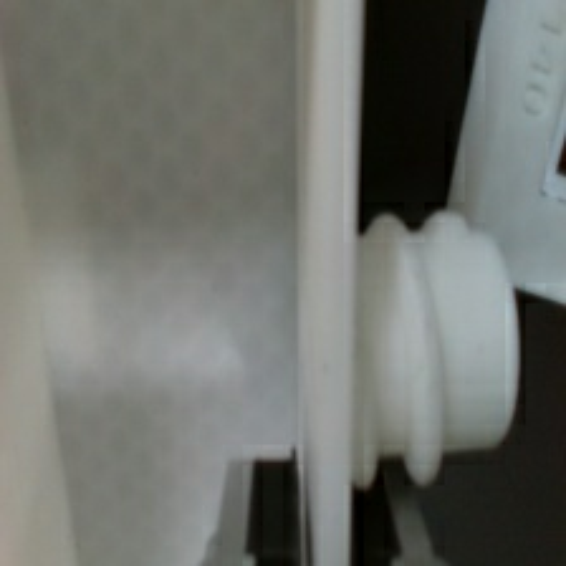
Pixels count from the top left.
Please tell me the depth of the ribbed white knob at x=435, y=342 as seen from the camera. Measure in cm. 5.6
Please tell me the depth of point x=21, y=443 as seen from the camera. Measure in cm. 8.3
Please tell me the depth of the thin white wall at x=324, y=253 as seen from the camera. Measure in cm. 4.5
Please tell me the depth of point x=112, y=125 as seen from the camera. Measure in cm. 8.4
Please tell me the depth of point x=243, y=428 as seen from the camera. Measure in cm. 10.0
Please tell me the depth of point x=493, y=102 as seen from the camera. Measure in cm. 7.8
